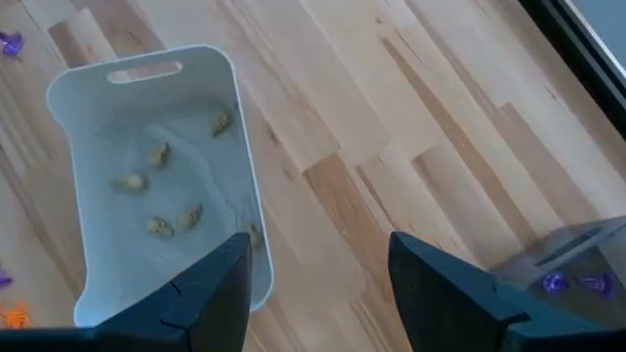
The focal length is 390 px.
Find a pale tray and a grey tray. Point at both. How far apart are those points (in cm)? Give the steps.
Pale tray: pixel (158, 182), depth ≈ 34.8 cm
Grey tray: pixel (586, 270), depth ≈ 34.2 cm
Gap in the image plane ≈ 39.2 cm
Depth gap = 34.8 − 34.2 = 0.6 cm
Total distance = √(gap in the image plane² + depth gap²) = √(39.2² + 0.6²) = 39.2 cm
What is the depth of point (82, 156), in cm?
30.7
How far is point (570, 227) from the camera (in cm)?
33.8
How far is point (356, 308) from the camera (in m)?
0.34
